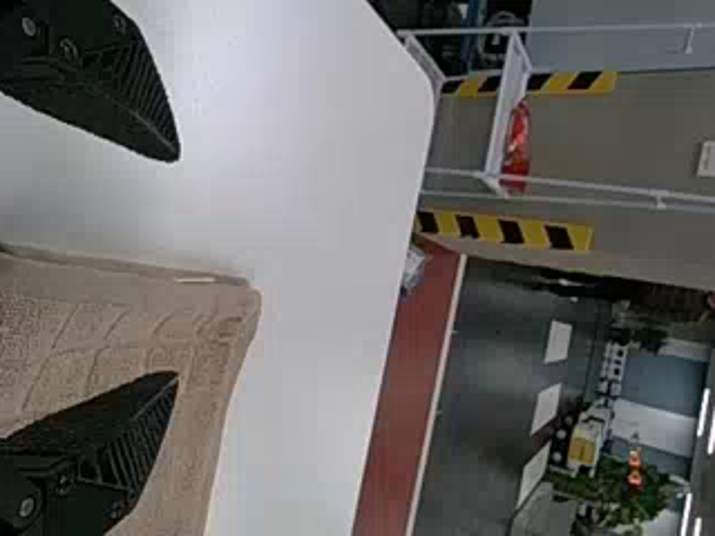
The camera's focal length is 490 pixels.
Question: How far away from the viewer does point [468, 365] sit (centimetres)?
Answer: Roughly 349.1 centimetres.

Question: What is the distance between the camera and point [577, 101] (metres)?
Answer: Approximately 1.887 metres.

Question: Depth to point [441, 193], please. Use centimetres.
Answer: Looks like 210.4 centimetres.

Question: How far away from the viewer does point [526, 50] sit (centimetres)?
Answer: Looks like 191.9 centimetres.

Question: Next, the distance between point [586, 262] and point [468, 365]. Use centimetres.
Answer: The distance is about 158.4 centimetres.

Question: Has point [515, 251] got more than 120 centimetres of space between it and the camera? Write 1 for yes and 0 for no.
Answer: 1

